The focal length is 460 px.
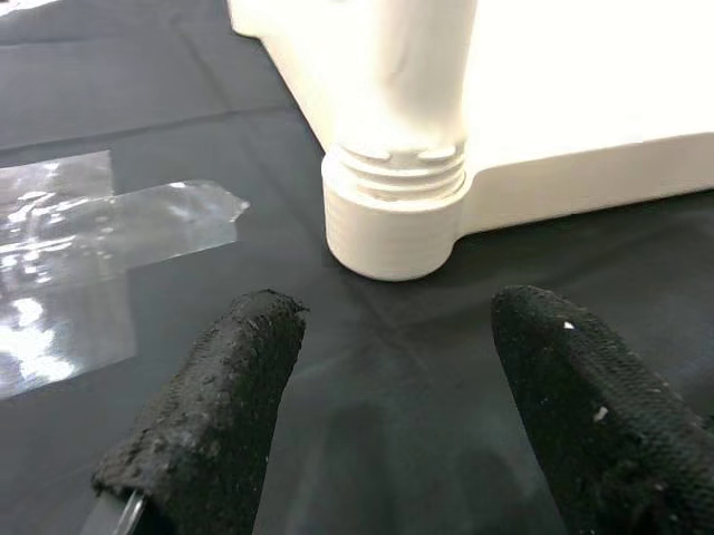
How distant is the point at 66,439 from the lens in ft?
0.420

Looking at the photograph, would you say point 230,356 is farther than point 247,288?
No

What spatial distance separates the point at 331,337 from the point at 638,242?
0.471ft

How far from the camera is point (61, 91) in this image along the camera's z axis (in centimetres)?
30.0

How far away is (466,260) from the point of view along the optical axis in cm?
18.5

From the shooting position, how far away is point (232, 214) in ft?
0.675

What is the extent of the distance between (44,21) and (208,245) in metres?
0.362

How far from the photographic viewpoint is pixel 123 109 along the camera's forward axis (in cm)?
28.3

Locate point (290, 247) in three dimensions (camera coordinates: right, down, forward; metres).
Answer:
(-0.028, -0.008, 0.190)

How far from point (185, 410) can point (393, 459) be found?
0.268 feet

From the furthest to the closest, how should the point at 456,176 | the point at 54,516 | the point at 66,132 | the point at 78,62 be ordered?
the point at 78,62, the point at 66,132, the point at 456,176, the point at 54,516

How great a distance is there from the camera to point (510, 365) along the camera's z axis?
0.097 m

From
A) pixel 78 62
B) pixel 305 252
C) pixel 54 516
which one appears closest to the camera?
pixel 54 516

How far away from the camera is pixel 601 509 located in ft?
0.209

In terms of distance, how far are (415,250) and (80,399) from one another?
118 millimetres

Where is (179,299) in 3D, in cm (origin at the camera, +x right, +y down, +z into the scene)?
(-6.7, 1.2, 16.9)

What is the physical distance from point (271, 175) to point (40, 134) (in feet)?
0.471

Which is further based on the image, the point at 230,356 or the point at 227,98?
the point at 227,98

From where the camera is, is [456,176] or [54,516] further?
[456,176]

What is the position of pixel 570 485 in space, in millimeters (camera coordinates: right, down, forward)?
(34, 35, 71)

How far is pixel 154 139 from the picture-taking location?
255mm

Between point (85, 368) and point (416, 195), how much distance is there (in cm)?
12.2

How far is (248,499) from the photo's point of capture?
71 millimetres
